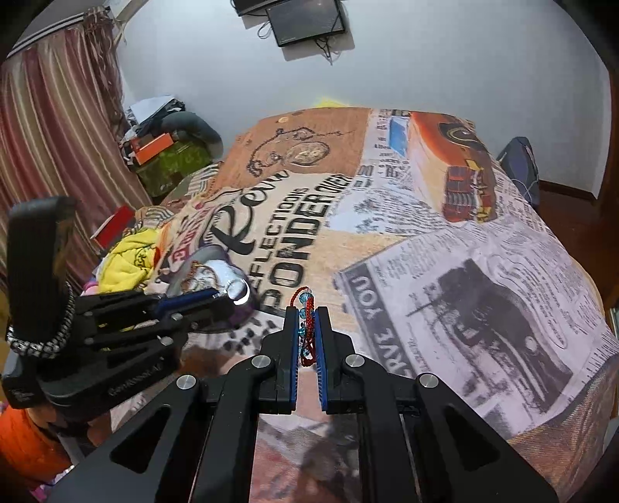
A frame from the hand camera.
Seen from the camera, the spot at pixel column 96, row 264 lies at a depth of 1.30m.
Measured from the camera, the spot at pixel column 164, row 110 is 1.28m away.
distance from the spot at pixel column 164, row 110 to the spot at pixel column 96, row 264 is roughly 1.24m
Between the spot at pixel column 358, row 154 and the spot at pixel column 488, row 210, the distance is 0.33m.
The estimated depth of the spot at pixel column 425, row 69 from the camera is 0.86m.
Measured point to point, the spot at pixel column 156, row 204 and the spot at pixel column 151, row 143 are 0.58m apart.
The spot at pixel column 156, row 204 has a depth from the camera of 1.69m.
